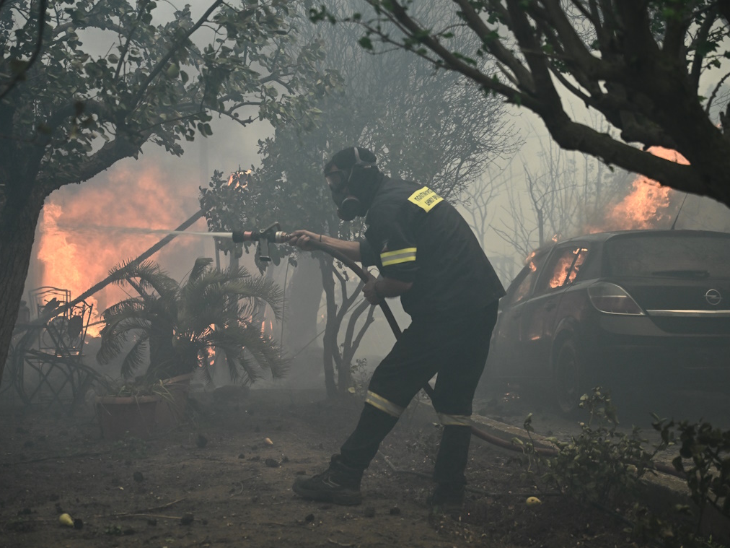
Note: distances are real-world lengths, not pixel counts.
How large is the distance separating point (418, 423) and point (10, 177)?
450 centimetres

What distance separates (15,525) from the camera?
3.56 m

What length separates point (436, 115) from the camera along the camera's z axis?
9.95m

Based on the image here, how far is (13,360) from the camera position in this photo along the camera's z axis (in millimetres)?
8276

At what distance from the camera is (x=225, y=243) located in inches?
347

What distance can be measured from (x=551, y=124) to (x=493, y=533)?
2.49 meters

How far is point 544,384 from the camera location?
308 inches

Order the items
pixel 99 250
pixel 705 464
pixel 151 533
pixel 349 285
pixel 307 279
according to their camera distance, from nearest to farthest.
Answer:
pixel 705 464
pixel 151 533
pixel 307 279
pixel 99 250
pixel 349 285

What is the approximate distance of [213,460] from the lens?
5.62 metres

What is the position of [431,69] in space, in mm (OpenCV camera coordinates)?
(1049, -3203, 10451)

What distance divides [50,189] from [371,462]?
3339mm

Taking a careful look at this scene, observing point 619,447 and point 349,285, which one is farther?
point 349,285

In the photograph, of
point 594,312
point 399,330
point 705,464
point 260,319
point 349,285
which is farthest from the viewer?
point 349,285

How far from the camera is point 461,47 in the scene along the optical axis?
36.8 ft

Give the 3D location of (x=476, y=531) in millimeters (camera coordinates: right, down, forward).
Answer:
(623, 1439, 3701)

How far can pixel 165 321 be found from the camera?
7978 mm

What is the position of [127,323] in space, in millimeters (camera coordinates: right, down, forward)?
(-2778, 583, 7880)

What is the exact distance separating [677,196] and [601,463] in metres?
11.5

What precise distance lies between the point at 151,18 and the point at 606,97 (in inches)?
156

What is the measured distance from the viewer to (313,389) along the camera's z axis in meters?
9.59

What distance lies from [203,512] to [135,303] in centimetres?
454

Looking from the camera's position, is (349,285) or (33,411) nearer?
(33,411)

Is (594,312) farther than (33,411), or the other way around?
(33,411)
